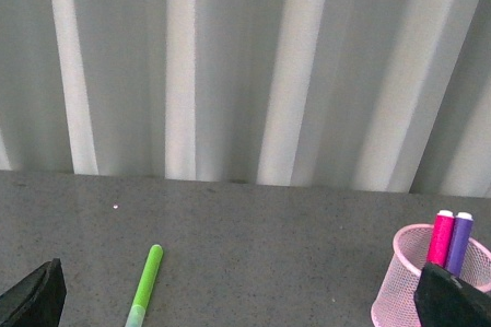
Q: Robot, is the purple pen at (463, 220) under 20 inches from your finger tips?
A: yes
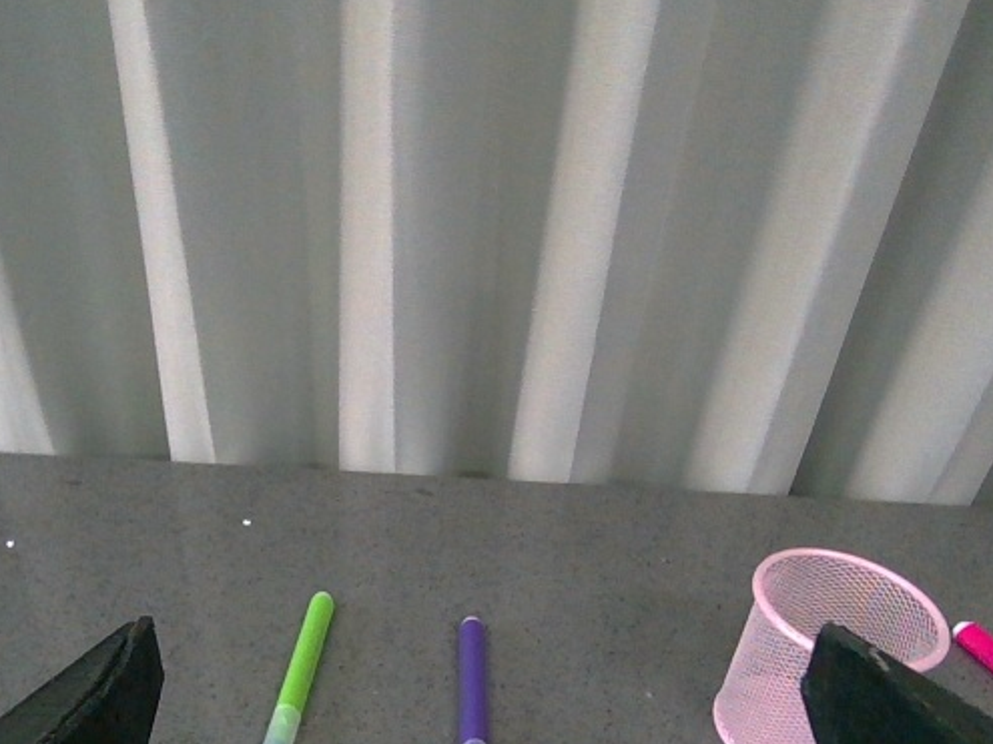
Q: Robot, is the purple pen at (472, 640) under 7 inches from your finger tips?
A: no
